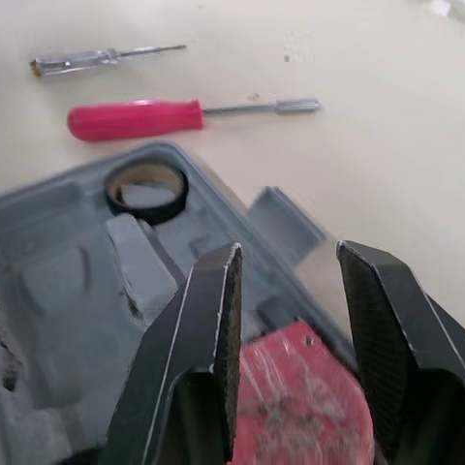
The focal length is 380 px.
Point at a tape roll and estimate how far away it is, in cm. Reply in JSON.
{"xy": [139, 171], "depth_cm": 20.7}
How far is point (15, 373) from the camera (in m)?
0.138
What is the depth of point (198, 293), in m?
0.071
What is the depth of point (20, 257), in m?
0.181
